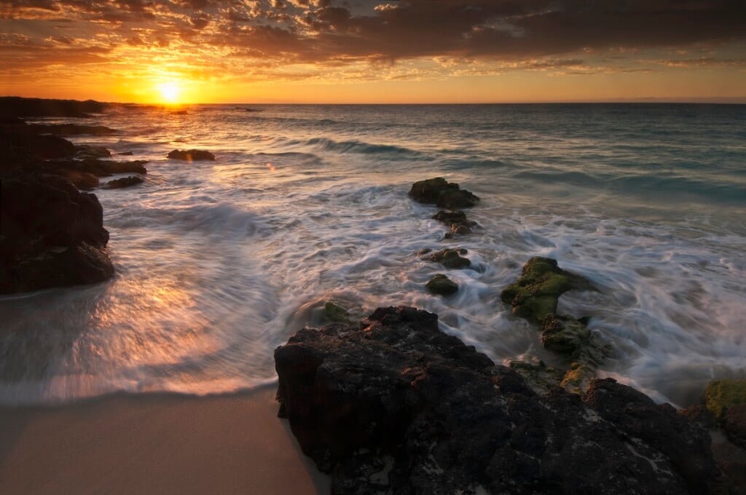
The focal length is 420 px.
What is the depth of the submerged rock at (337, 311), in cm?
545.3
